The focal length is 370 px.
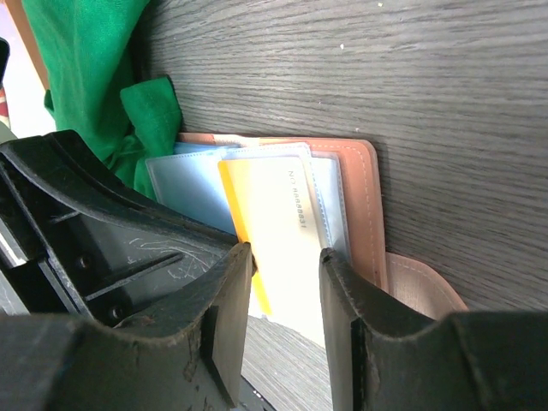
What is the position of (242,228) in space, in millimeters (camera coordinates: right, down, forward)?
(-15, 11, 183)

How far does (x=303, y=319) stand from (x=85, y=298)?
4.01 inches

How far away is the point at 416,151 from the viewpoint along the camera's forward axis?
0.348 ft

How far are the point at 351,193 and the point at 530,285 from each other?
0.194 ft

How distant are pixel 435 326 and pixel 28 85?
47.2 centimetres

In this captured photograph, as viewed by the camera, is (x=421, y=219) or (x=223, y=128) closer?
(x=421, y=219)

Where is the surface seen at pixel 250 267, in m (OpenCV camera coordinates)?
(-0.009, 0.024, 0.146)

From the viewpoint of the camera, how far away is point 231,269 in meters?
0.11

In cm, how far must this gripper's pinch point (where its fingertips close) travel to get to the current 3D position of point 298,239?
1.2

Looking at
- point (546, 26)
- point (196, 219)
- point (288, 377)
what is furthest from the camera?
point (288, 377)

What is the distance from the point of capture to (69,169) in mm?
178

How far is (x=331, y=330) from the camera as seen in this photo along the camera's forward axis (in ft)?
0.33

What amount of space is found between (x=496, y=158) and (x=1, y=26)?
1.502ft

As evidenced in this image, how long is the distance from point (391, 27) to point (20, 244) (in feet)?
0.53

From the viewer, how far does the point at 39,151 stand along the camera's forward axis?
0.558 ft

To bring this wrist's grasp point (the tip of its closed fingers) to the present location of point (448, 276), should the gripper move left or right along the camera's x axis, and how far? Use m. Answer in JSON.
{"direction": "right", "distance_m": 0.050}

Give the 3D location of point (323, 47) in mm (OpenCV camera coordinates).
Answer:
(16, -51, 120)

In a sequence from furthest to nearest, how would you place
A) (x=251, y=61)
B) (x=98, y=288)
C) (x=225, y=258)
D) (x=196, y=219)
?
(x=196, y=219), (x=98, y=288), (x=251, y=61), (x=225, y=258)

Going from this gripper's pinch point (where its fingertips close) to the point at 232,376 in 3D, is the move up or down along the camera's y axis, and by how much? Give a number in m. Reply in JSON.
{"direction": "down", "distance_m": 0.027}

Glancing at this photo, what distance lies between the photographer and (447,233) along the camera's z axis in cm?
10.8

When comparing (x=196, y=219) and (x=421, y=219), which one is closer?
(x=421, y=219)

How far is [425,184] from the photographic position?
0.353 ft

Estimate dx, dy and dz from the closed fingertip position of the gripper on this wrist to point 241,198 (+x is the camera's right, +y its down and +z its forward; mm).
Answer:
(-19, -23, 25)

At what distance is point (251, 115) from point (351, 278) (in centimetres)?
9.1

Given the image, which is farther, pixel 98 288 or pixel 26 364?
pixel 98 288

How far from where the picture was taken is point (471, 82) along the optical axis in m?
0.09

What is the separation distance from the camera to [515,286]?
97mm
